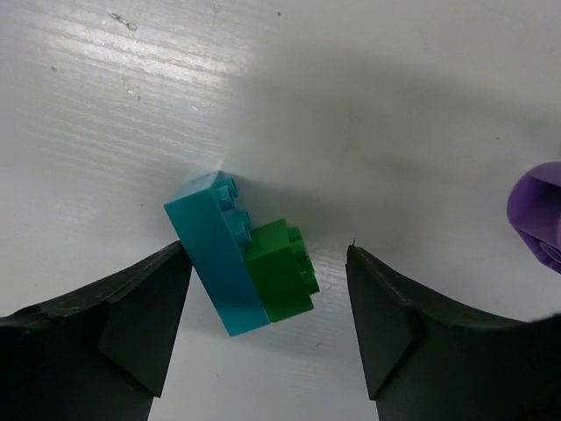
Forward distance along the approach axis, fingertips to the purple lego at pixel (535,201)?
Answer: Roughly 2.3 cm.
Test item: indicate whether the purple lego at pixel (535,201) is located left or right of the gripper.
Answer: Right, that's it.
